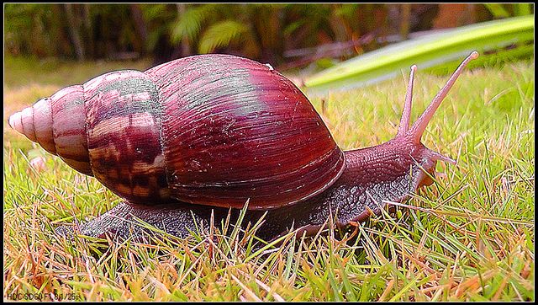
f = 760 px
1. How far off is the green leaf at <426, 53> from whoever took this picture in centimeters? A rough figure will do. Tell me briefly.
The estimated depth of the green leaf at <426, 53> from the camera is 49 cm.
